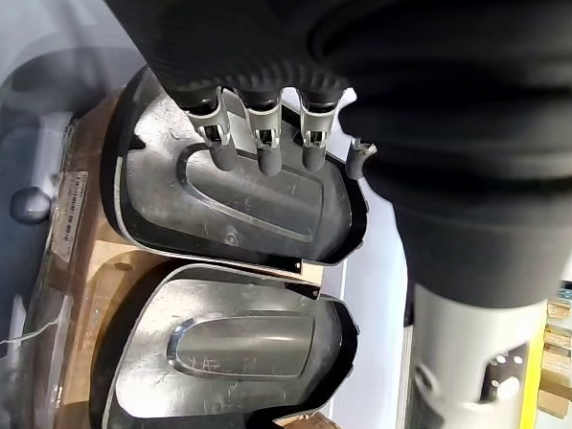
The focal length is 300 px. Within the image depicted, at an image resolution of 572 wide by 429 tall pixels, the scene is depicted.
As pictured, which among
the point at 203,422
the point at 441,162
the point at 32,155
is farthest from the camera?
the point at 32,155

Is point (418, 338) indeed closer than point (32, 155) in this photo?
Yes

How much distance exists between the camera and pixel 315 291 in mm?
391

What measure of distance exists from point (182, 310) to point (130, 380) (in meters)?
0.075

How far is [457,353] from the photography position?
62 millimetres

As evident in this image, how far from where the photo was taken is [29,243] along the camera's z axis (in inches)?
17.23

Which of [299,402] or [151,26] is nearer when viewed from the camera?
[151,26]

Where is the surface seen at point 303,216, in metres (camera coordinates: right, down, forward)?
(0.025, 0.004, 0.429)

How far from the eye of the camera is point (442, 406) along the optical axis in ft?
0.218

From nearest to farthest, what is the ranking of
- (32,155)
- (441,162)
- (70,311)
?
(441,162)
(70,311)
(32,155)

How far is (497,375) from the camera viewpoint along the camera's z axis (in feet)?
0.199

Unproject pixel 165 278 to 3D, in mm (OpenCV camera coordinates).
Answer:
(-100, 53, 247)

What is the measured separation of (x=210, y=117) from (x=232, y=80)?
0.049 metres

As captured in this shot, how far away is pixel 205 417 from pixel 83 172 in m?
0.302

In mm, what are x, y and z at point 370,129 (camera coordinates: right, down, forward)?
(18, -18, 64)

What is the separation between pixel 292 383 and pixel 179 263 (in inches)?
11.02

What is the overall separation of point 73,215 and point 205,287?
156mm

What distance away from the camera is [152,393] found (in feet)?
0.950

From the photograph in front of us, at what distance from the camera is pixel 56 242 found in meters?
0.336

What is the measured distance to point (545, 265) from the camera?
5.1 cm

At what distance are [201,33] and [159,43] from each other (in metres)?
0.013

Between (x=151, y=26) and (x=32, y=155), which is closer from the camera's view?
(x=151, y=26)

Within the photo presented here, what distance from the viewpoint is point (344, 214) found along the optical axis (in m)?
0.492
